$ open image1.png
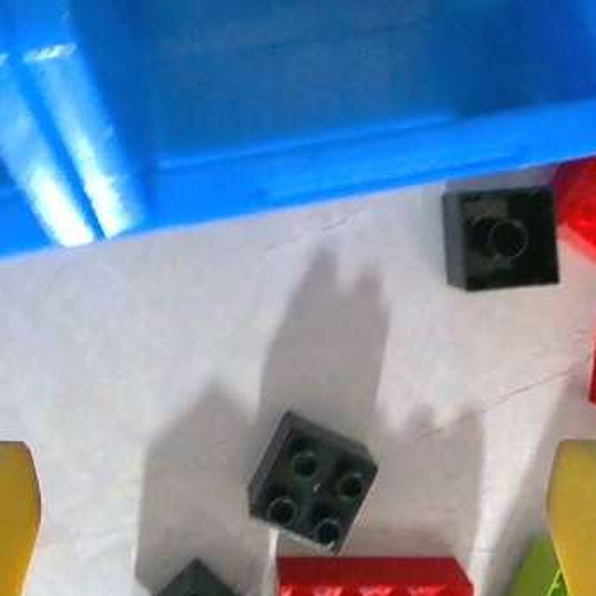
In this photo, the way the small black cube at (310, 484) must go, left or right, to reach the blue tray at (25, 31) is left.
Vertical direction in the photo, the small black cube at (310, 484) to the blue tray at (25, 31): up.
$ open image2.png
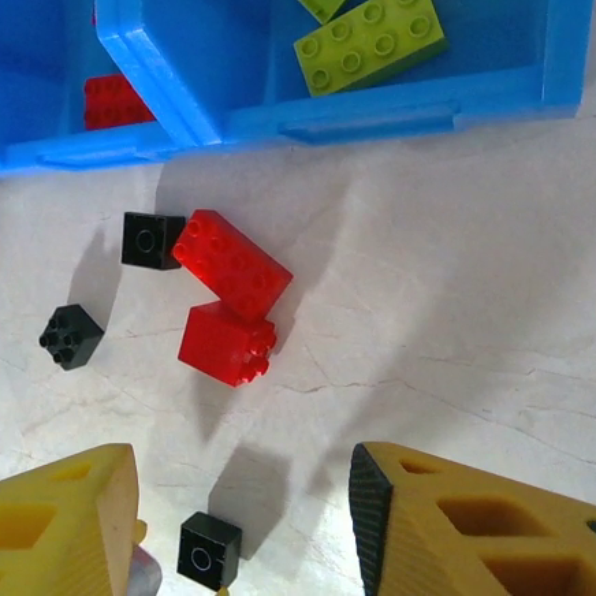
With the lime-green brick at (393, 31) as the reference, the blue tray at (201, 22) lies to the left in the picture.
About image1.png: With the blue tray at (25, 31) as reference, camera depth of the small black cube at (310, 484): farther.
